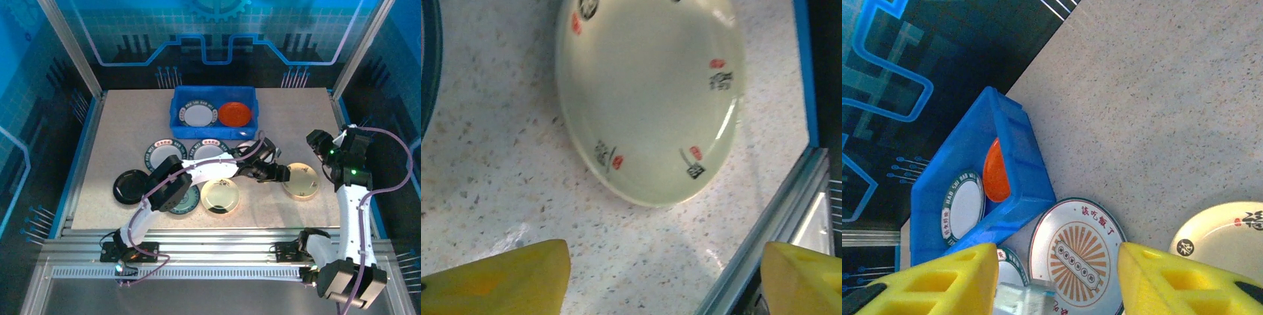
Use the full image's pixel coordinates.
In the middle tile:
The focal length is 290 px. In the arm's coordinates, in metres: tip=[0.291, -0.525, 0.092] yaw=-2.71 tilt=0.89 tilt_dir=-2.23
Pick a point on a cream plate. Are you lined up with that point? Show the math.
Cream plate: at (649, 82)
Spot straight below the gripper: (554, 207)
Error right in the picture ≈ 0.062 m
Error up in the picture ≈ 0.066 m
Picture right, in the arm's axes = (cos(yaw), sin(yaw)) = (cos(-2.71), sin(-2.71)) = (-0.908, -0.418)
Picture up, in the arm's axes = (-sin(yaw), cos(yaw)) = (0.418, -0.908)
Move = error right · picture right + error up · picture up = 0.062 · (-0.908, -0.418) + 0.066 · (0.418, -0.908) = (-0.029, -0.086) m
New position = tip + move = (0.291, -0.525) + (-0.029, -0.086) = (0.262, -0.611) m
Distance to move = √((-0.029)² + (-0.086)²) = 0.091 m
Lined up (within 0.02 m)? 0.091 ≥ 0.02, so no
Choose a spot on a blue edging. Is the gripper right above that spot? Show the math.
Blue edging: at (802, 44)
Spot straight below the gripper: (554, 207)
Error right in the picture ≈ 0.326 m
Error up in the picture ≈ 0.137 m
Picture right, in the arm's axes = (cos(yaw), sin(yaw)) = (cos(-2.71), sin(-2.71)) = (-0.908, -0.418)
Picture up, in the arm's axes = (-sin(yaw), cos(yaw)) = (0.418, -0.908)
Move = error right · picture right + error up · picture up = 0.326 · (-0.908, -0.418) + 0.137 · (0.418, -0.908) = (-0.239, -0.261) m
New position = tip + move = (0.291, -0.525) + (-0.239, -0.261) = (0.052, -0.786) m
Distance to move = √((-0.239)² + (-0.261)²) = 0.354 m
Lined up (within 0.02 m)? 0.354 ≥ 0.02, so no
